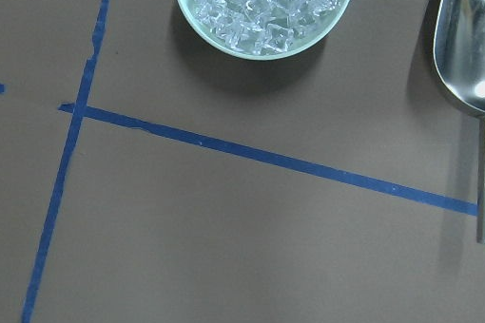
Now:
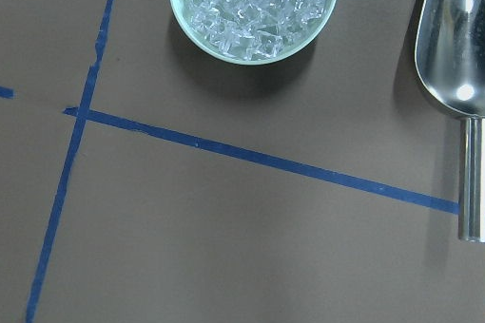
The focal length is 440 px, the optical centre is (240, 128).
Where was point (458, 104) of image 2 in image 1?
[477, 102]
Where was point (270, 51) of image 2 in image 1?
[281, 46]
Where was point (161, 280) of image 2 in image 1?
[164, 285]
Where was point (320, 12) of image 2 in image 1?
[333, 4]
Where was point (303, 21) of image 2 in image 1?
[315, 13]
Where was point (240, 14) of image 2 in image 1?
[248, 6]
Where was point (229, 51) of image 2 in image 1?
[237, 45]
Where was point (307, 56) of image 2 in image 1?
[318, 50]
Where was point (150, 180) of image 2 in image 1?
[152, 180]
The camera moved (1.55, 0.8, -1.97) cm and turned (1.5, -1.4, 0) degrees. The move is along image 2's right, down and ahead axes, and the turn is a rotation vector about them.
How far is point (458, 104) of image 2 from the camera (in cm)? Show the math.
Match in image 1: (477, 102)
Lens distortion: small
Corrected for the turn = (477, 102) rotated by (-1.5, 1.4, 0) degrees = (491, 113)
Shift in x = 491 - 458 = 33 px
Pixels from centre = 491 - 240 = 251 px
Depth = (focal length × move right - pixels from centre × move ahead) / shift = (440 × 1.55 - 251 × (-1.97)) / 33 = (682 - (-494.47)) / 33 = 1176.47 / 33 = 35.7 cm
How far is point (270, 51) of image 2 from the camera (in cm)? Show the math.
Match in image 1: (281, 46)
Lens distortion: small
Corrected for the turn = (281, 46) rotated by (-1.5, 1.4, 0) degrees = (292, 58)
Shift in x = 292 - 270 = 22 px
Pixels from centre = 292 - 240 = 52 px
Depth = (focal length × move right - pixels from centre × move ahead) / shift = (440 × 1.55 - 52 × (-1.97)) / 22 = (682 - (-102.44)) / 22 = 784.44 / 22 = 35.7 cm
